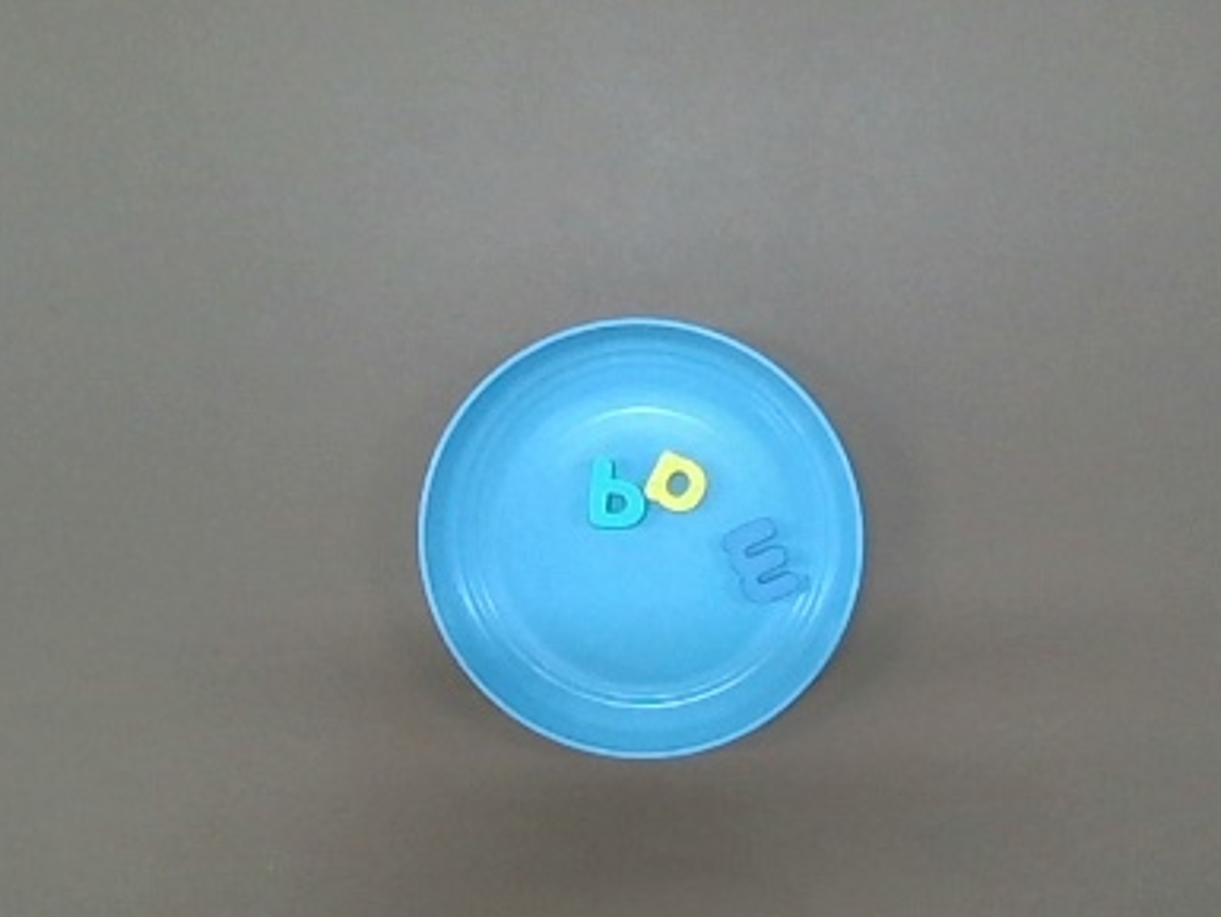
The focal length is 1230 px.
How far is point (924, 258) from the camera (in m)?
0.550
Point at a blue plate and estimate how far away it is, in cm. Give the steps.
Position in the image: (626, 620)
Endpoints: (420, 539), (864, 539)
Apparent size = 864 − 420 = 444 px
Real size ≈ 19.7 cm
Depth = focal length × real size / apparent size = 1230 × 19.7 / 444 = 54.6 cm
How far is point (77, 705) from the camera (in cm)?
58.6
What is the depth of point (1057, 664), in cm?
57.4
